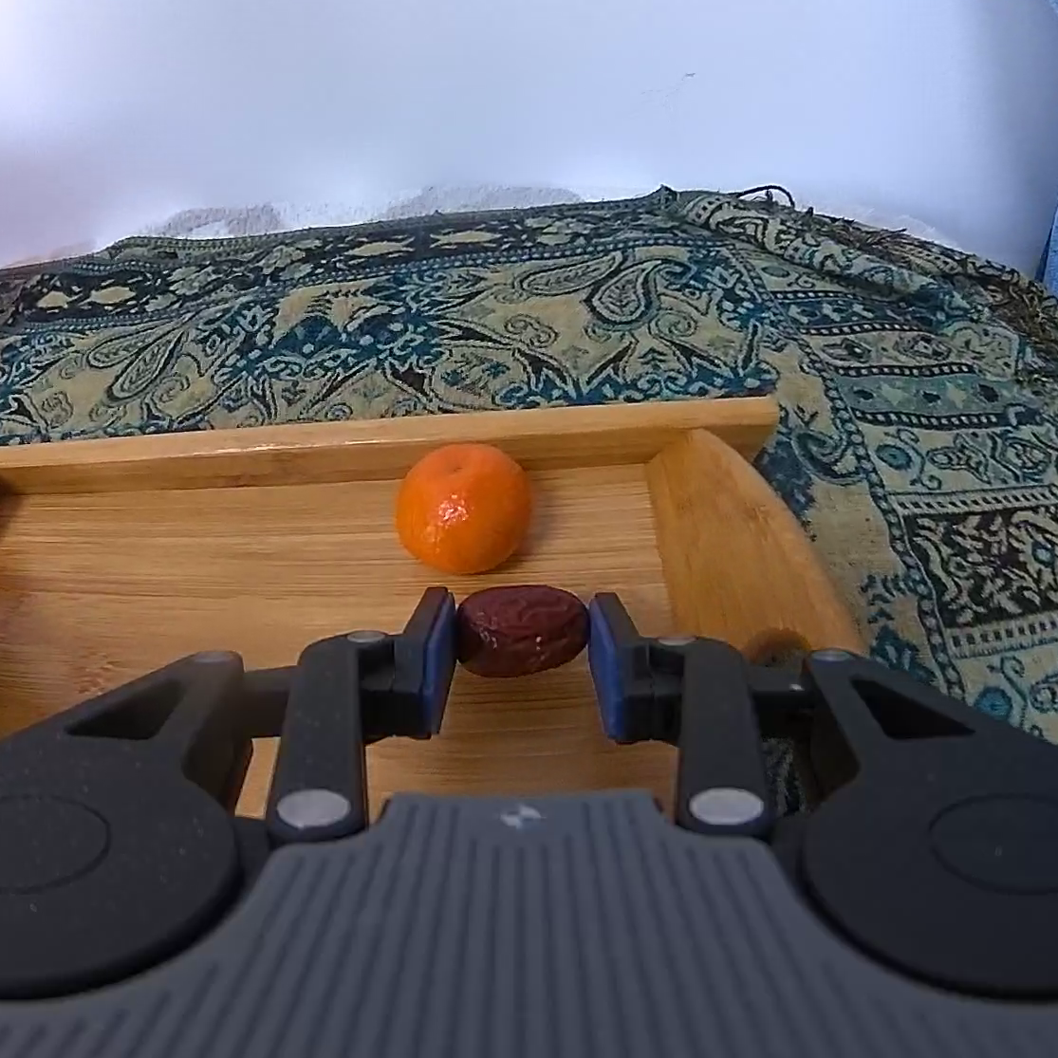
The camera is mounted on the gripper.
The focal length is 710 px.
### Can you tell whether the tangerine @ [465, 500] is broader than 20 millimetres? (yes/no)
yes

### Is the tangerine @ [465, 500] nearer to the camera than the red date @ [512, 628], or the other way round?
the red date

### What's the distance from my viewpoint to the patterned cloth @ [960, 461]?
9.1 inches

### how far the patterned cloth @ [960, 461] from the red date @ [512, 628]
7.7 inches

